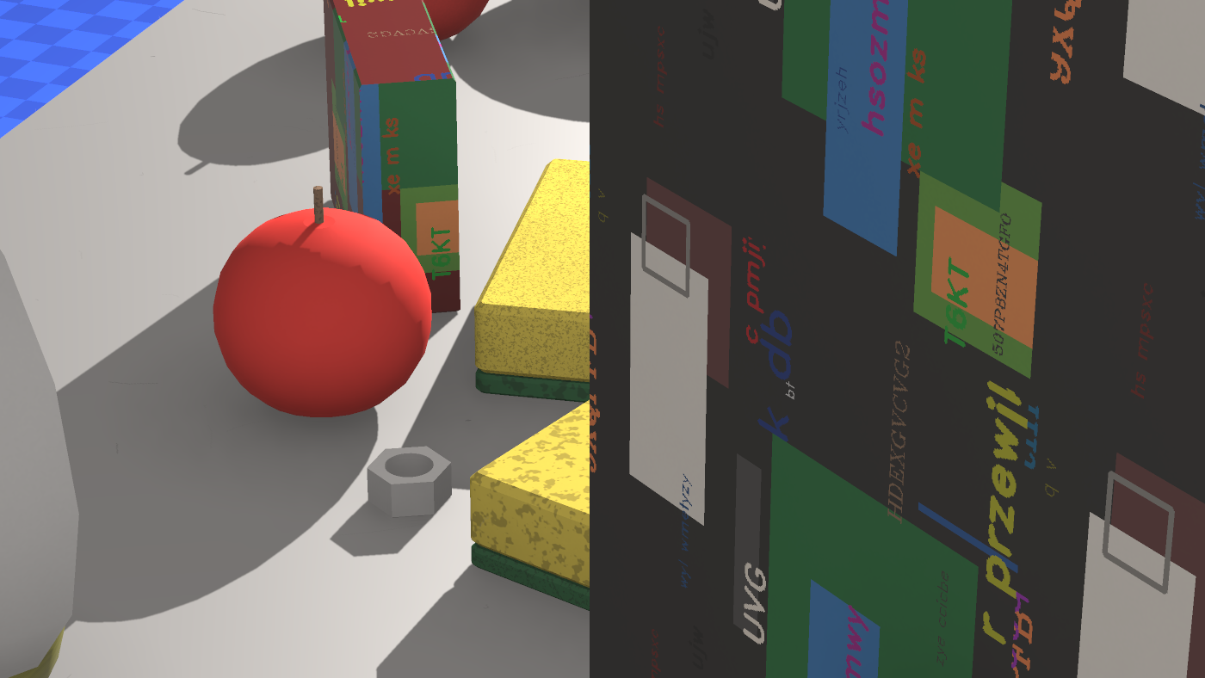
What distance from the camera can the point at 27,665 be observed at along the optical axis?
0.59m

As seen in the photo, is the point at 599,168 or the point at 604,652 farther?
the point at 604,652

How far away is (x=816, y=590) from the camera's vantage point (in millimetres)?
639

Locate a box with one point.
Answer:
(396, 131)

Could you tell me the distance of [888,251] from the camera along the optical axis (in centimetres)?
59.2

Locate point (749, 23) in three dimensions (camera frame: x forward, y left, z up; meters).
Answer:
(0.609, -0.026, 0.056)

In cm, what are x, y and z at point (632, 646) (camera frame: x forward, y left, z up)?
(70.1, -0.6, -6.3)

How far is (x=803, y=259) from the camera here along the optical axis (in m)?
0.61

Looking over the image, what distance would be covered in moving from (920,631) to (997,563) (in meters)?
0.03

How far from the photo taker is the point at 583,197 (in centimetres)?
101.1

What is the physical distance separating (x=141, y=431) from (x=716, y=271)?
0.34 metres

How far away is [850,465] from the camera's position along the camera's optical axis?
2.030 feet

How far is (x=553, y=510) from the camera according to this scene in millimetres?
851

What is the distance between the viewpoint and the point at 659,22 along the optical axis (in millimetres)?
632

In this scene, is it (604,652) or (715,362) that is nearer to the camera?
(715,362)

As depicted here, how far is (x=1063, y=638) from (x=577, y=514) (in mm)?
281

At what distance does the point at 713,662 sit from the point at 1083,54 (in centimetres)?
18.5

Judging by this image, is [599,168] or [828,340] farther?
[599,168]
